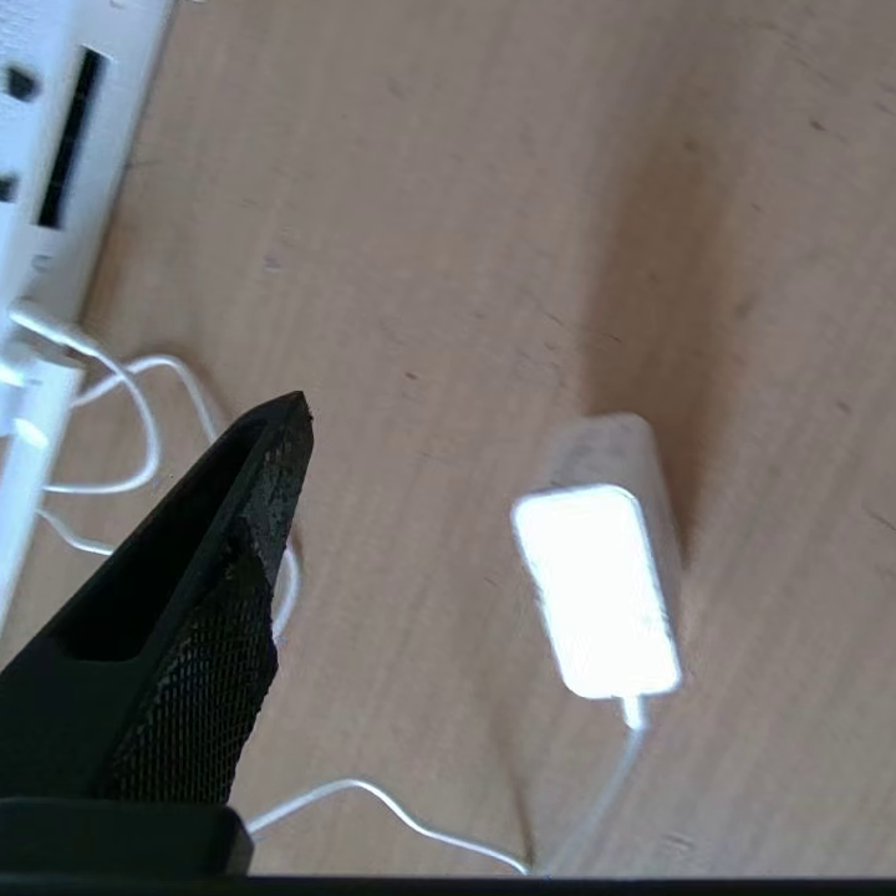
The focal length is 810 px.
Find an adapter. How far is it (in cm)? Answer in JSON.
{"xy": [592, 520], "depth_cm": 17.9}
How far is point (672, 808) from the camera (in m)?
0.243
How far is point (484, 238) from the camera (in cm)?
24.5
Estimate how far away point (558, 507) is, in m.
0.179
